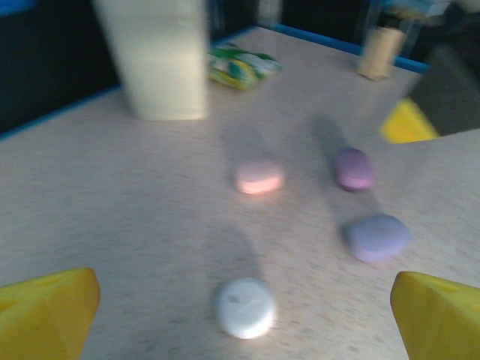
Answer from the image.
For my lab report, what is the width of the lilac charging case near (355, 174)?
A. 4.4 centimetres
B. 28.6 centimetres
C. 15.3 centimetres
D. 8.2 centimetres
A
